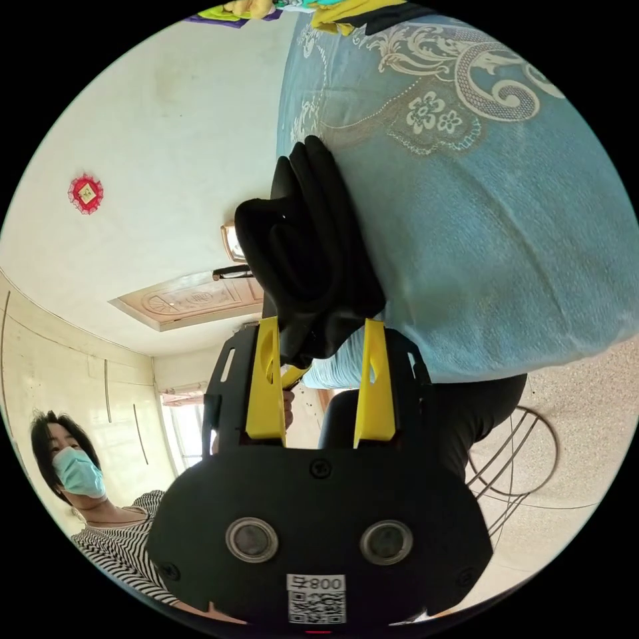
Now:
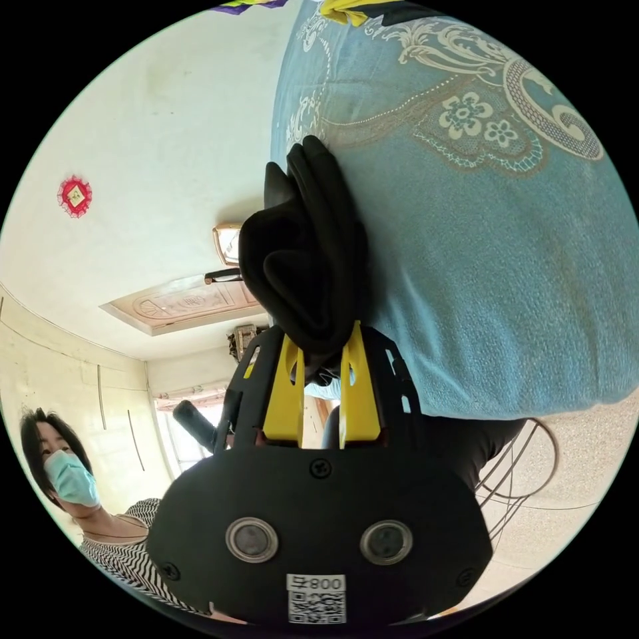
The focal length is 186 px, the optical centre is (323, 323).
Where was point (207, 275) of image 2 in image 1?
[215, 272]
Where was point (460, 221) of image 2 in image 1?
[421, 199]
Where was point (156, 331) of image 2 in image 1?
[164, 326]
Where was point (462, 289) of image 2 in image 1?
[426, 253]
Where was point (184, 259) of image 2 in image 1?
[193, 256]
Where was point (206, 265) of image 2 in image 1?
[214, 261]
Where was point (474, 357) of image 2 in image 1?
[441, 309]
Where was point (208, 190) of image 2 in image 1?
[216, 188]
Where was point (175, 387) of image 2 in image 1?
[181, 382]
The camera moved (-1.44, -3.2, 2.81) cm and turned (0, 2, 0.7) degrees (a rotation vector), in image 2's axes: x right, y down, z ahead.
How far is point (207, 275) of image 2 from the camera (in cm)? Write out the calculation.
Same point in image 1: (215, 272)
Lens distortion: too large to triangulate
Depth by eye ≈ 144.5 cm
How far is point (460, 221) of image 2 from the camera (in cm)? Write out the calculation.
Same point in image 1: (421, 199)
Lens distortion: too large to triangulate
Depth by eye ≈ 8.4 cm
